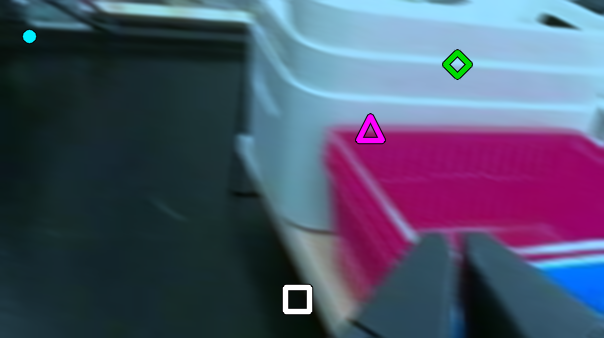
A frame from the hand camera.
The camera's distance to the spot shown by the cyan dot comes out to 705 millimetres.
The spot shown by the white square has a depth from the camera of 399 millimetres.
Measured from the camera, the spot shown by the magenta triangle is 372 millimetres away.
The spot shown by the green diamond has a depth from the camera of 364 millimetres.
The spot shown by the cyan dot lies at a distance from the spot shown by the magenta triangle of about 451 millimetres.
